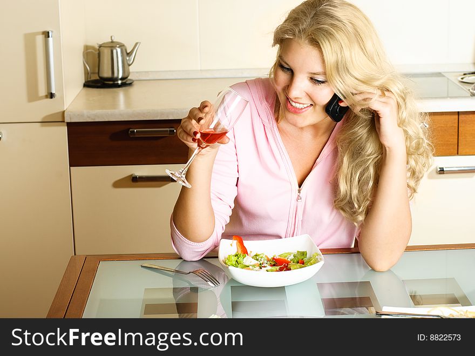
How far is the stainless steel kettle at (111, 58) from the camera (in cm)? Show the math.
Edge pixels: (82, 53), (136, 53)
Real size ≈ 23.3 cm
Apparent size = 136 - 82 = 54 px
Focal length ≈ 620 px
Distance from the camera = focal length * real size / apparent size = 620 * 23.3 / 54 = 267.5 cm
